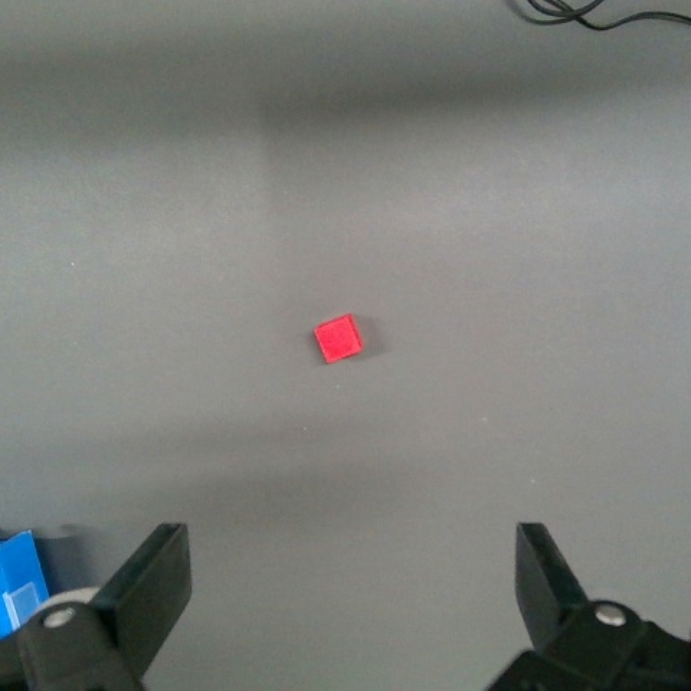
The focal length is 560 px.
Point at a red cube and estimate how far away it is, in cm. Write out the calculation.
Location: (337, 334)
Opposite edges: (332, 320), (345, 357)
Size in the image = √((345 − 332)² + (357 − 320)²) = 39 px
Real size ≈ 3.9 cm
Distance = focal length × real size ÷ size in the image = 560 × 3.9 ÷ 39 = 56.0 cm
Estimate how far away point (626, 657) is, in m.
0.093
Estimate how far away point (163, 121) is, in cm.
54.8
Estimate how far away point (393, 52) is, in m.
0.536
